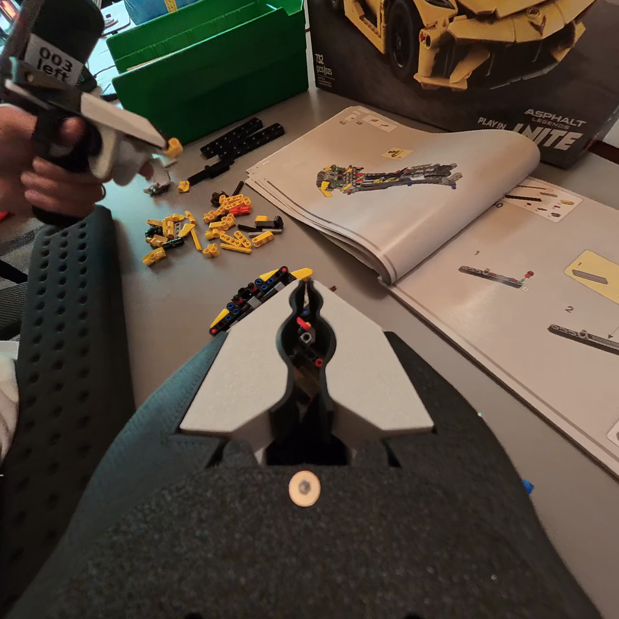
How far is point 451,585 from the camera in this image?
39 millimetres

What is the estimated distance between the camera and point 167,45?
1.506ft

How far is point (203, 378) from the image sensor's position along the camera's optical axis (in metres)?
0.078

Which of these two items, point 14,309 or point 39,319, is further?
point 14,309

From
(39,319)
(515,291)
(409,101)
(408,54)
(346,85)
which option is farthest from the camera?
(346,85)

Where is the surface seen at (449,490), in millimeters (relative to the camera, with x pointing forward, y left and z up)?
(53, -28, -37)

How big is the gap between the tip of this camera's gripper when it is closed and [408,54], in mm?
333

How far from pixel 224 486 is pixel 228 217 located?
30.4cm

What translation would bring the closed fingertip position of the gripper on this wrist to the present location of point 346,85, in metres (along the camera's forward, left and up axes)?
(0.235, -0.055, 0.319)

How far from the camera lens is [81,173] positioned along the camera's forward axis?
0.776 feet

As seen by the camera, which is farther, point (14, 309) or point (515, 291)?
point (14, 309)

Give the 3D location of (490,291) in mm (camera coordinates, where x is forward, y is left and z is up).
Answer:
(210, -146, 14)

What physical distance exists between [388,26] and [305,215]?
0.782 feet

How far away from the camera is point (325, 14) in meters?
0.343

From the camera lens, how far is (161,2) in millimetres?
773

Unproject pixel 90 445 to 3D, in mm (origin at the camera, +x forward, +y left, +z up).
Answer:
(190, 160, -99)

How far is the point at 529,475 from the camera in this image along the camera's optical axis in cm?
15.4

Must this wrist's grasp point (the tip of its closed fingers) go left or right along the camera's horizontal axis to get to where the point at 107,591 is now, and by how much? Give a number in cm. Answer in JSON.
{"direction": "left", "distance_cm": 2.9}

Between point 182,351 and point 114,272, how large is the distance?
0.143m

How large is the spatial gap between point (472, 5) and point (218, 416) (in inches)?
15.16

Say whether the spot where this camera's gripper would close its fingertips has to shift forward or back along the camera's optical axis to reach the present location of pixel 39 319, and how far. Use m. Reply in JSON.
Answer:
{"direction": "forward", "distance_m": 0.109}

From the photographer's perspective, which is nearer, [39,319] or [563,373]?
[563,373]

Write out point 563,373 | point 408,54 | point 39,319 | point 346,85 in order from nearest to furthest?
point 563,373 → point 39,319 → point 408,54 → point 346,85

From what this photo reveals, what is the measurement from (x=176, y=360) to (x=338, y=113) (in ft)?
1.323

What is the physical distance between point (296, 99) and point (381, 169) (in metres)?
0.257

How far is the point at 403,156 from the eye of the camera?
0.299m

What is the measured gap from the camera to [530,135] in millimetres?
261
